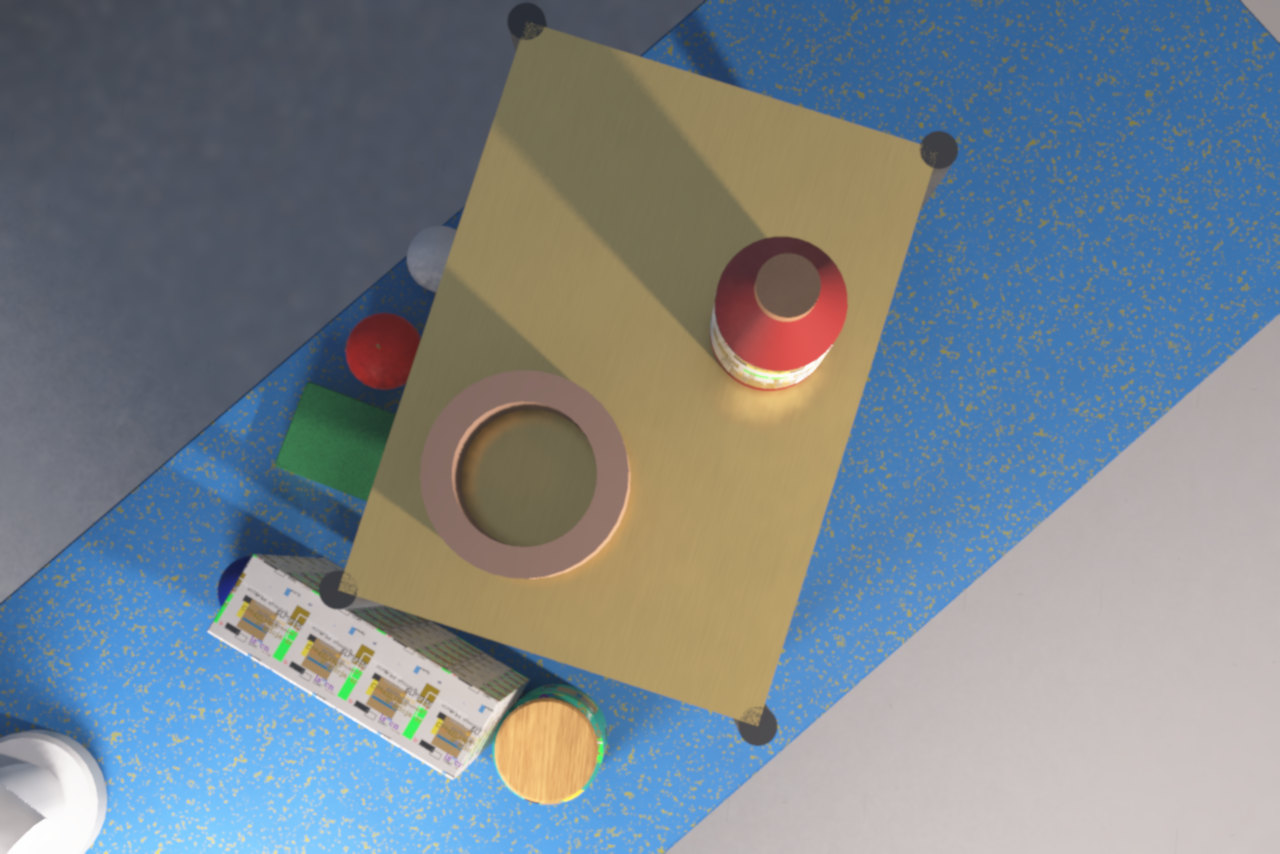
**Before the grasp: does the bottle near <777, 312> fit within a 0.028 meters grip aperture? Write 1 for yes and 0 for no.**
0

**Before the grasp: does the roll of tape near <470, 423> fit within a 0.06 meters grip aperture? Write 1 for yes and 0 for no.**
0

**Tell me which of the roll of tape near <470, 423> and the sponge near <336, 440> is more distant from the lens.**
The sponge.

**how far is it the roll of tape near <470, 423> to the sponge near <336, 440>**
Approximately 0.574 meters.

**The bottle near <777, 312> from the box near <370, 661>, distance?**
Approximately 0.516 meters.

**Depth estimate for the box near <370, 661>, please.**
Approximately 1.308 meters.

